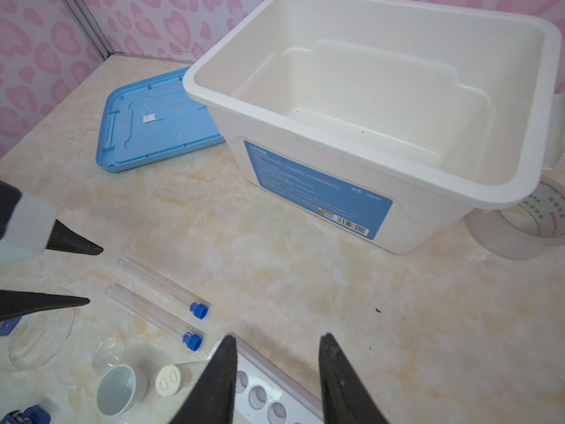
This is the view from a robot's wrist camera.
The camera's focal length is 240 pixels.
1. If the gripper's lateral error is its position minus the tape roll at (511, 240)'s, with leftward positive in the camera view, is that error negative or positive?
positive
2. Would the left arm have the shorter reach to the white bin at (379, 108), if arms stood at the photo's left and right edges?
no
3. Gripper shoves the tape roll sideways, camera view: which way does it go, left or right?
right
